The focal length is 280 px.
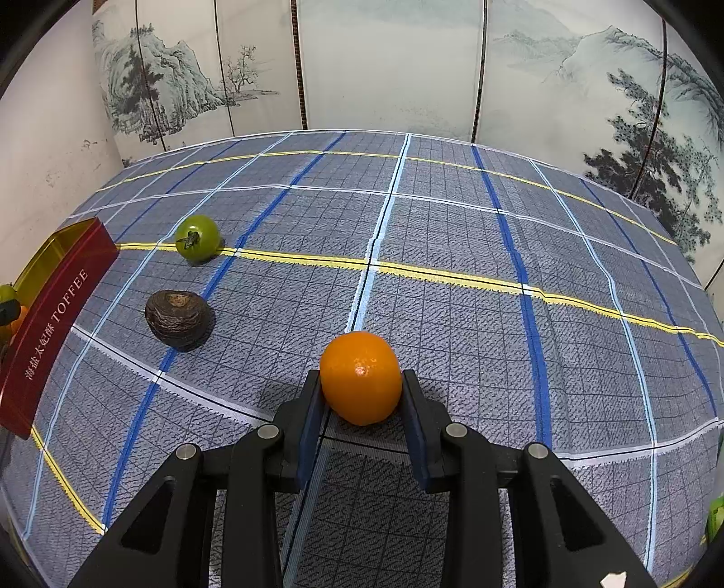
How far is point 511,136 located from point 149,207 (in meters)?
0.81

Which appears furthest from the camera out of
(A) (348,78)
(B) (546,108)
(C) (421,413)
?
(A) (348,78)

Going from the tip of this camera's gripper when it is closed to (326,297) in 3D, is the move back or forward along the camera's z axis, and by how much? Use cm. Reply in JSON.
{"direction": "forward", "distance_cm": 3.6}

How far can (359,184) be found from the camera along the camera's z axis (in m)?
0.26

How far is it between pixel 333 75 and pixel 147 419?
2.749 ft

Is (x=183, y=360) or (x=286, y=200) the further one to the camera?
(x=286, y=200)

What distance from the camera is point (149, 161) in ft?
1.54

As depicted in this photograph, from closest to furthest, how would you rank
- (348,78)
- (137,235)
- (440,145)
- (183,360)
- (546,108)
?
(183,360)
(137,235)
(440,145)
(546,108)
(348,78)

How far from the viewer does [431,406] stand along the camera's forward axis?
0.09 m

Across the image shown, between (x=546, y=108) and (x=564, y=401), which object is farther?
(x=546, y=108)

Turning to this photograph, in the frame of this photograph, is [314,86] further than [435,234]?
Yes

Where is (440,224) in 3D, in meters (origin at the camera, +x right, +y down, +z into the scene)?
(0.066, -0.068, 0.213)

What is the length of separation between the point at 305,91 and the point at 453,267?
0.78 m

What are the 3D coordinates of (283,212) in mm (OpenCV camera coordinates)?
(-67, -84, 231)

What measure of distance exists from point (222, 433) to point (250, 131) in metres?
1.12

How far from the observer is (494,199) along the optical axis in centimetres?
24.7

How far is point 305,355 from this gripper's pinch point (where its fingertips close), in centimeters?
3.3

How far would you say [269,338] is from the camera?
148mm

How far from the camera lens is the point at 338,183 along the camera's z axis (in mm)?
264

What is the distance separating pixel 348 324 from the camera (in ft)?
0.50

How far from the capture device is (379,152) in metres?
0.33

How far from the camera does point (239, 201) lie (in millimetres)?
253

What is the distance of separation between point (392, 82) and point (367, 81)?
0.222 feet

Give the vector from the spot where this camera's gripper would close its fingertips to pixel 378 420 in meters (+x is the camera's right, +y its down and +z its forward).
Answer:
(0.007, 0.009, -0.024)

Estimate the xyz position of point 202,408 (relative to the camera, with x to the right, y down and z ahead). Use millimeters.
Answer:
(-81, 52, 120)

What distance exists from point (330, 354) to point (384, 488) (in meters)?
0.06

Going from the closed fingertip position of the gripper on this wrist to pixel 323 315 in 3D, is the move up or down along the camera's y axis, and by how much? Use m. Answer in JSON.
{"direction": "up", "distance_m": 0.032}
